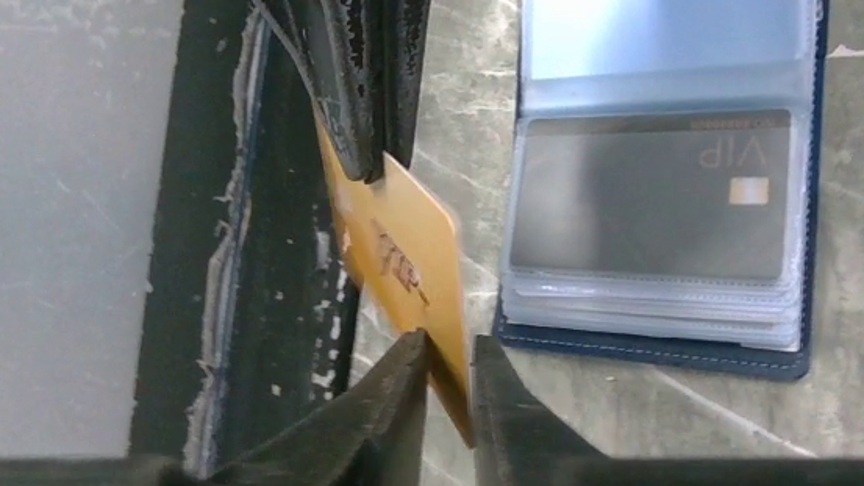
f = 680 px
Tell me the width of the black card seen at (652, 199) in the real world.
Around 2 in.

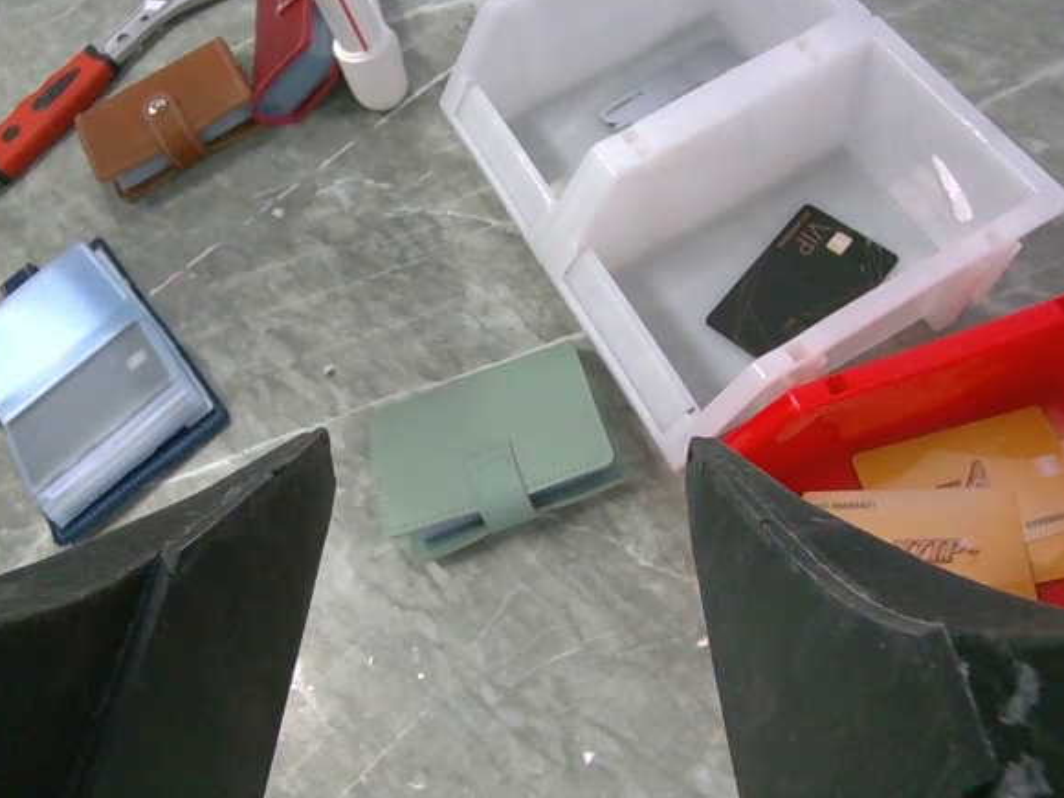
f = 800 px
Tell me the width of the grey-green wallet in the real world.
Around 4 in.

